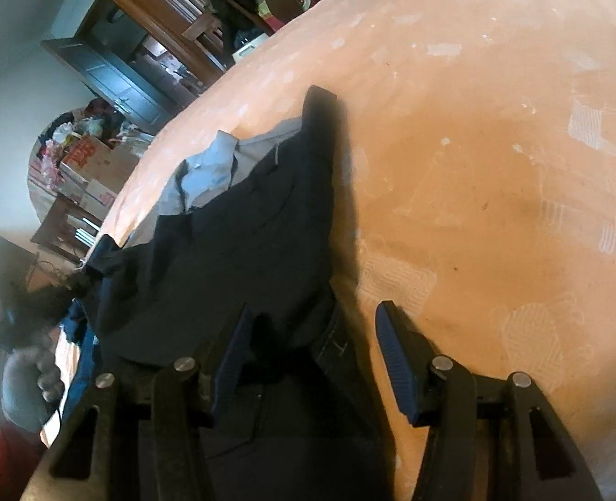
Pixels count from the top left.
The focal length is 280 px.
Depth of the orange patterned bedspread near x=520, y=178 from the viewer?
~10.4 centimetres

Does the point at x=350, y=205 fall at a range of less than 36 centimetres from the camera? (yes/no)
yes

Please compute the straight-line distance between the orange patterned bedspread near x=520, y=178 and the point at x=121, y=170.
~215.1 centimetres

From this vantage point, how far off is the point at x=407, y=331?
~9.1 centimetres

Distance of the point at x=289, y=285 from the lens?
~14.9 centimetres

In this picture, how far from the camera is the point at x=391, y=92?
~20.6 centimetres

